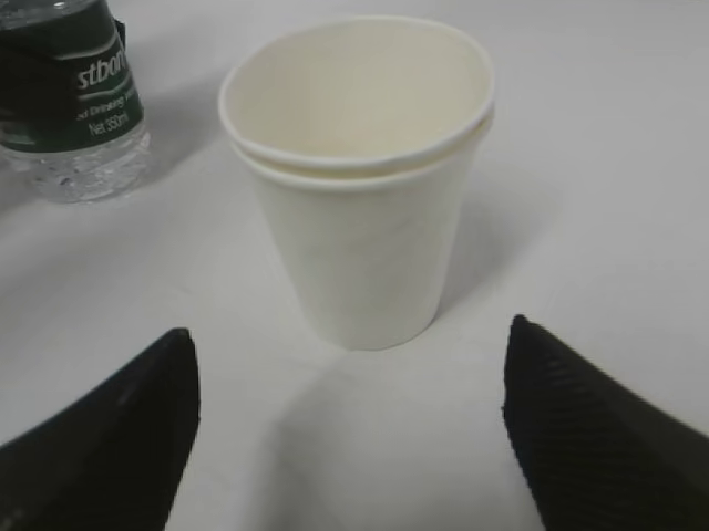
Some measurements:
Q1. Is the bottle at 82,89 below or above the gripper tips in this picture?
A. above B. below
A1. A

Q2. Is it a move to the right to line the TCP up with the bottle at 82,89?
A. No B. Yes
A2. A

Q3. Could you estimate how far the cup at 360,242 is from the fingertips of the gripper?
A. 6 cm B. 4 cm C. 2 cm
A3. B

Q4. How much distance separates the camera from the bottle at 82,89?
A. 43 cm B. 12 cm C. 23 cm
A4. C

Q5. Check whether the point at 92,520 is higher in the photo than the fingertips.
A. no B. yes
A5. A

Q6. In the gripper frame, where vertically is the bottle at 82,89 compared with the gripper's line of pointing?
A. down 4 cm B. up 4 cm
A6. B

